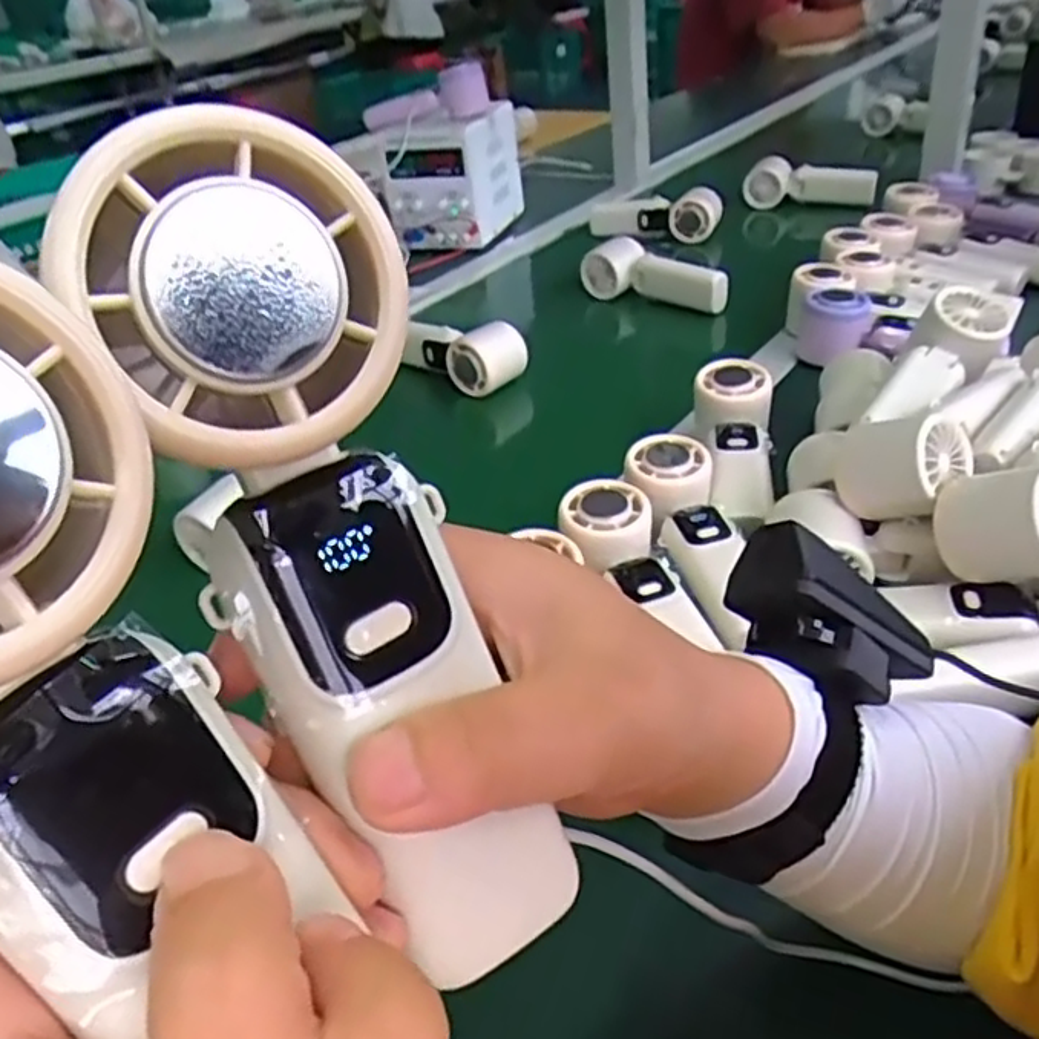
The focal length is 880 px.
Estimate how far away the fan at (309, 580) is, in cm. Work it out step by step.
Opposite edges: (149, 112), (546, 928)
Physical size: about 16.8 cm
Apparent size = sqrt((546 - 149)^2 + (928 - 112)^2) = 907 px
Depth = focal length * physical size / apparent size = 880 * 16.8 / 907 = 16.3 cm
